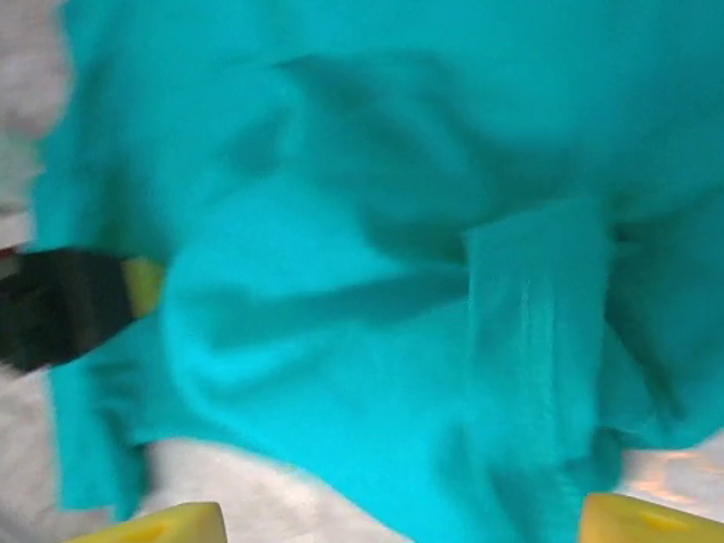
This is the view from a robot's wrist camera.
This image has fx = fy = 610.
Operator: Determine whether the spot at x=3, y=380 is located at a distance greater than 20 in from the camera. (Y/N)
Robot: Y
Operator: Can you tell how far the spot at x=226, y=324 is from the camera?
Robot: 24.2 cm
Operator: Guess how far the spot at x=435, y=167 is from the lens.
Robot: 24.6 cm
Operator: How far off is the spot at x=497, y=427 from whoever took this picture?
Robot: 18.7 cm
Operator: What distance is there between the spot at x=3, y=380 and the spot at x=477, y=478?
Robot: 57.3 cm
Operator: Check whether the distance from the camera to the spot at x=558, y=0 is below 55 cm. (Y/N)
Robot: Y
